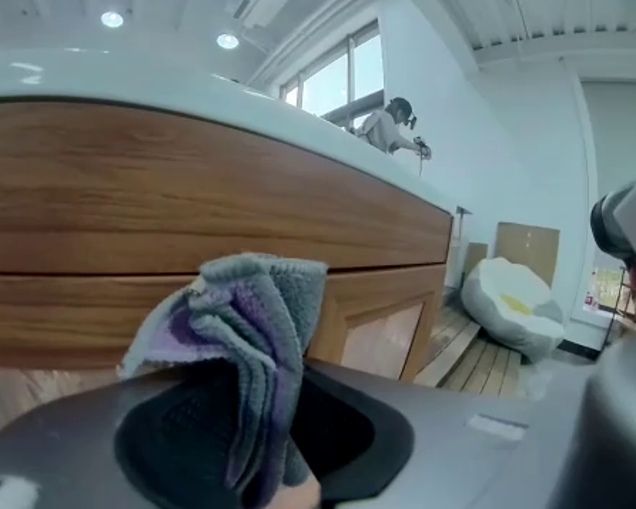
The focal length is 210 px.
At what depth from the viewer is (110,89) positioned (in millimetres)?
48

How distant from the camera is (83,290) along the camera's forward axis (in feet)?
0.181

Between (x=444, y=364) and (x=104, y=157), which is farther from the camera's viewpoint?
(x=444, y=364)

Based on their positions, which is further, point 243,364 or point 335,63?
point 335,63

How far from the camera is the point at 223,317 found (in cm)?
7.1

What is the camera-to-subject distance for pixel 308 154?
0.124 metres

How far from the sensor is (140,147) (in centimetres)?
6.3

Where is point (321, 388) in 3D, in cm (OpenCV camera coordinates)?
(0.3, 4.8, 7.2)

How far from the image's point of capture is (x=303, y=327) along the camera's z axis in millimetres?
94

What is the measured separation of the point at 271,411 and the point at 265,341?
0.107 feet

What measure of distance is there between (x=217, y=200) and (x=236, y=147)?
0.028 metres

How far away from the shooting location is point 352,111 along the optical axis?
3.547 metres

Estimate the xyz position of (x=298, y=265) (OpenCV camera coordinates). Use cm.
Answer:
(-0.8, 0.5, 9.4)

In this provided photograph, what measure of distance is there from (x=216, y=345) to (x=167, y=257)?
45mm

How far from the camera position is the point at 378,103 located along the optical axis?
320.7cm

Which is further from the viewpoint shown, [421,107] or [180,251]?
[421,107]

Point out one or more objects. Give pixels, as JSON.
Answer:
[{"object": "white countertop", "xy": [94, 80]}]

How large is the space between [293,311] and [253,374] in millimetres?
30
